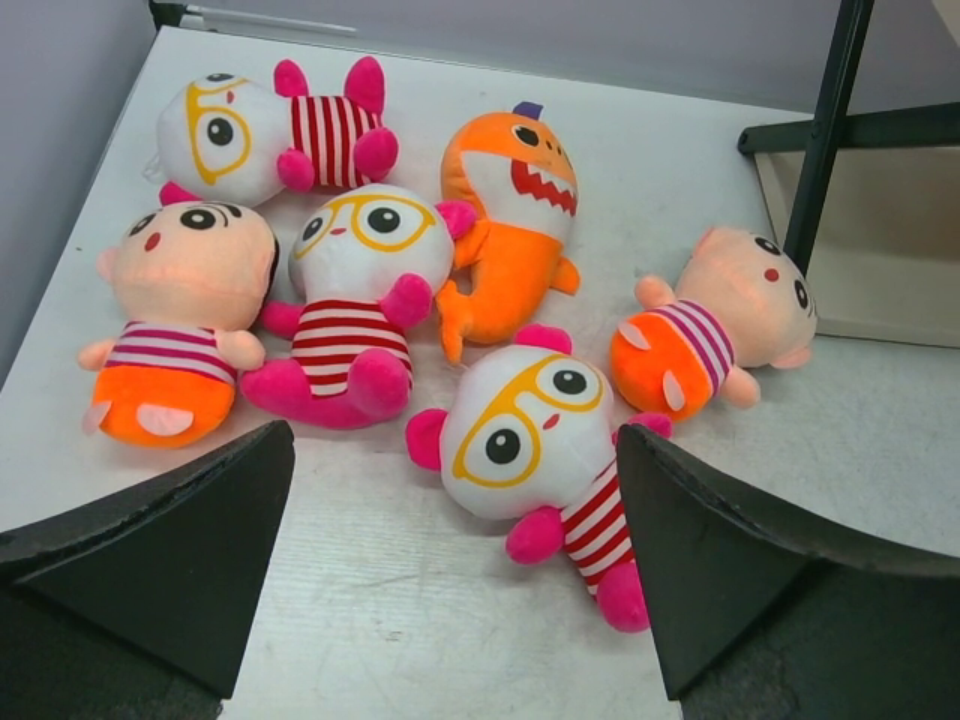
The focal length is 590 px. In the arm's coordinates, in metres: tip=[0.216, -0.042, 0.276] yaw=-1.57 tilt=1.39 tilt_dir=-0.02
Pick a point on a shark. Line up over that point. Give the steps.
Shark: at (519, 210)
Spot straight below the gripper: (417, 590)
Offset right in the picture ≈ 0.058 m
Offset up in the picture ≈ 0.263 m
Picture right, in the arm's axes = (cos(yaw), sin(yaw)) = (cos(-1.57), sin(-1.57)) = (0.001, -1.000)
Picture up, in the arm's axes = (-sin(yaw), cos(yaw)) = (1.000, 0.001)
Move = offset right × picture right + offset up × picture up = 0.058 × (0.001, -1.000) + 0.263 × (1.000, 0.001) = (0.263, -0.058) m
Goal = tip + move = (0.216, -0.042) + (0.263, -0.058) = (0.479, -0.100) m
Distance to move = √(0.263² + (-0.058)²) = 0.269 m
Lined up before moving (within 0.02 m)? 0.269 ≥ 0.02, so no
